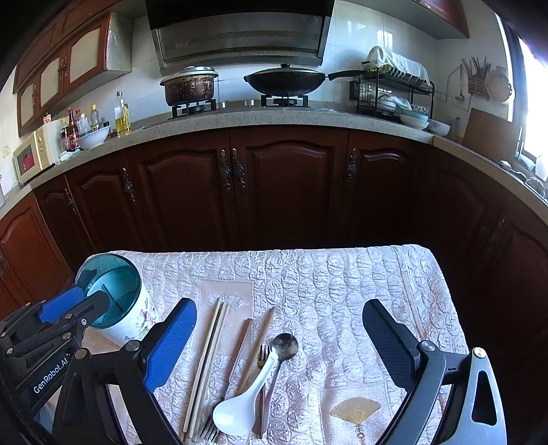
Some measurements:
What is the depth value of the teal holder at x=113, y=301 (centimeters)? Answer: 23.7
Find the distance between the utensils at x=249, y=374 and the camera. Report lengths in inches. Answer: 10.3
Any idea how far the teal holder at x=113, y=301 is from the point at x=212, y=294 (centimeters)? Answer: 17.8
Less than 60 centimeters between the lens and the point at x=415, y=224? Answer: no
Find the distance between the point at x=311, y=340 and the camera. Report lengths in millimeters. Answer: 305
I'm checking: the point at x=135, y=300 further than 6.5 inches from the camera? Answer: yes
